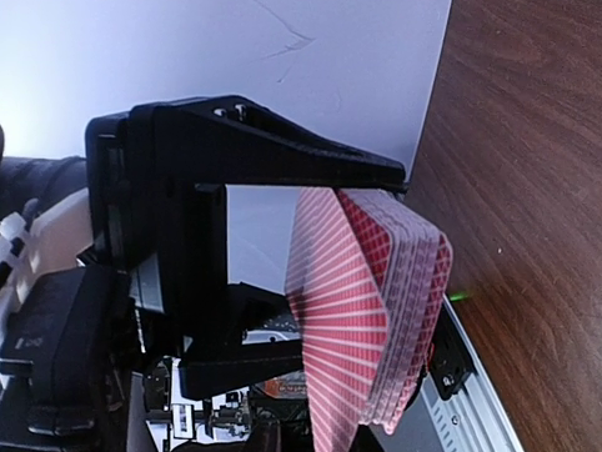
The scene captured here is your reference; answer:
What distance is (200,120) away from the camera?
0.119 metres

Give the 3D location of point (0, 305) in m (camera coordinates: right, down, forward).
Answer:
(-0.065, 0.017, 0.075)

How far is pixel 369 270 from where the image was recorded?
0.103m

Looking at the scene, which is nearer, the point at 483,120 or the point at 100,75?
the point at 483,120

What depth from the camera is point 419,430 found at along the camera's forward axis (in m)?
0.485

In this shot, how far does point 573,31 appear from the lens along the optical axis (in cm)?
24.3

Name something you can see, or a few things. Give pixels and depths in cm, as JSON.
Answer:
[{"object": "deck", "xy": [410, 296], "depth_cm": 9.8}, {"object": "top card", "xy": [337, 334], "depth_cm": 11.6}]

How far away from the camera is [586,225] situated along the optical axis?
251 millimetres

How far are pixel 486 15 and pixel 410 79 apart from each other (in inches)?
6.77

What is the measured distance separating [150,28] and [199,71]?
0.269 feet

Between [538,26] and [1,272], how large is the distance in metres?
0.371

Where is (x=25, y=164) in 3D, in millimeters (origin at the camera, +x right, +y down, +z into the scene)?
(-121, -27, 158)

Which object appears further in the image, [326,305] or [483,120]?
[483,120]

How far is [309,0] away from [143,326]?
1.393 feet

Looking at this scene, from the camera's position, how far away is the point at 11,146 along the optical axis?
50.0 cm

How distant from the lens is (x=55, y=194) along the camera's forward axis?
0.144 meters

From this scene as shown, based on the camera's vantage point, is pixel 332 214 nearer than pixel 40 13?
Yes

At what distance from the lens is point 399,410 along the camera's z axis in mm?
109
